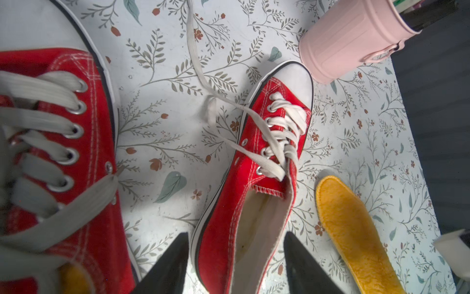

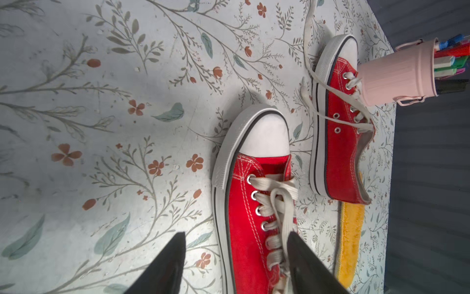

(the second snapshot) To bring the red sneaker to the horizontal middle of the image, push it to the left.
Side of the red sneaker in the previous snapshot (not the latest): left.
